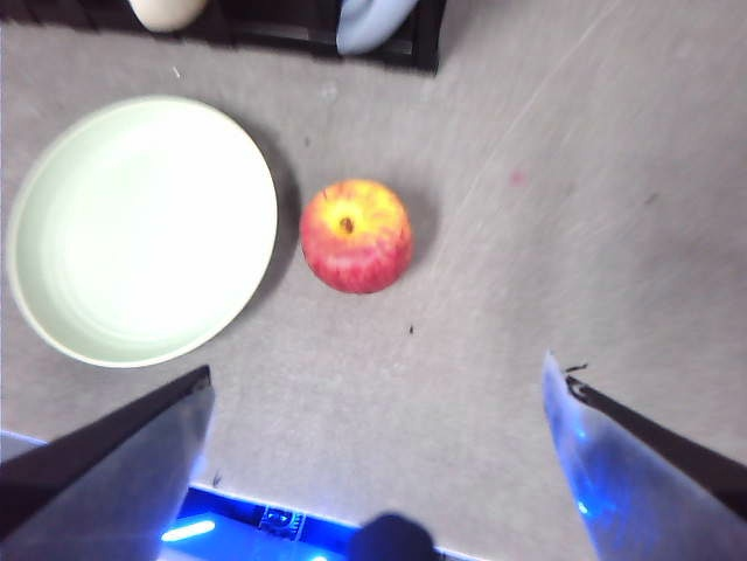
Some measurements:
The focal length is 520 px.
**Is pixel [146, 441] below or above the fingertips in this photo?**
Below.

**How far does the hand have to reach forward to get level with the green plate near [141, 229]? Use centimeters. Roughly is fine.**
27 centimeters.

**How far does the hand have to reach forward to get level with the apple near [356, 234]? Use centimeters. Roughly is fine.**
19 centimeters.

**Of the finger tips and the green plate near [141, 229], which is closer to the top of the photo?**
The green plate near [141, 229].

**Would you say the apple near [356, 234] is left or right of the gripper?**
Left.

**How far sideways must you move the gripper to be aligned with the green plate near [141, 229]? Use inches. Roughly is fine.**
7 inches left.

